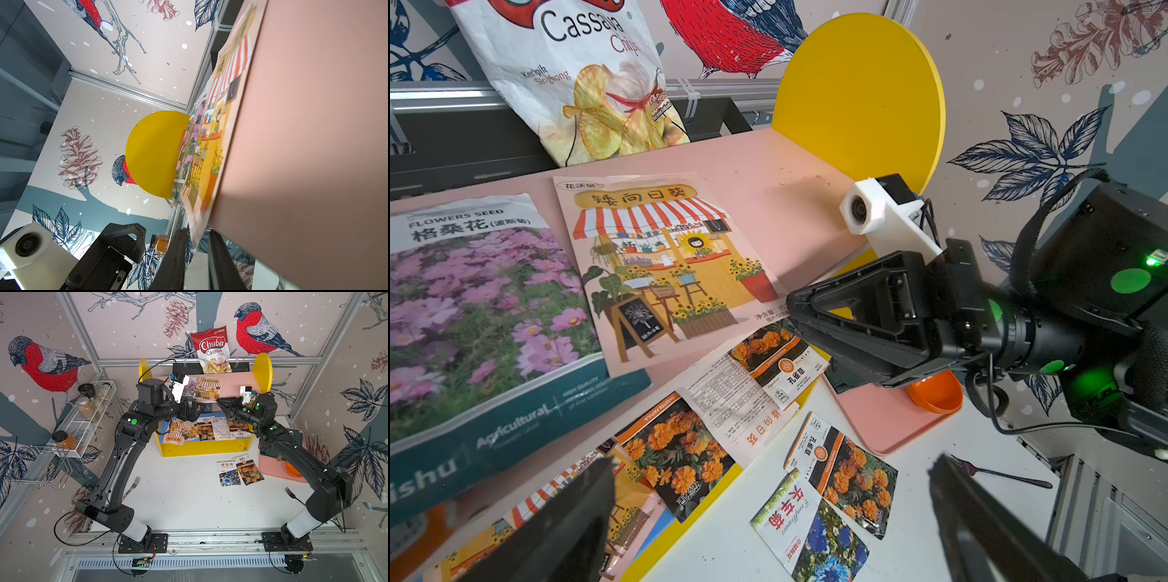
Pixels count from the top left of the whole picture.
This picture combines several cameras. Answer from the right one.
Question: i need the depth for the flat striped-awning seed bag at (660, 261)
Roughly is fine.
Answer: 21 centimetres

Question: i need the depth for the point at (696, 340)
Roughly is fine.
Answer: 18 centimetres

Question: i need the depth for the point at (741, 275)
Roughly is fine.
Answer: 22 centimetres

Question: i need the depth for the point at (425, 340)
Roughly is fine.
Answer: 14 centimetres

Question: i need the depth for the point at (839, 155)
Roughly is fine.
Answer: 36 centimetres

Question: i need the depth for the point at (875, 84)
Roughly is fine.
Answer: 31 centimetres

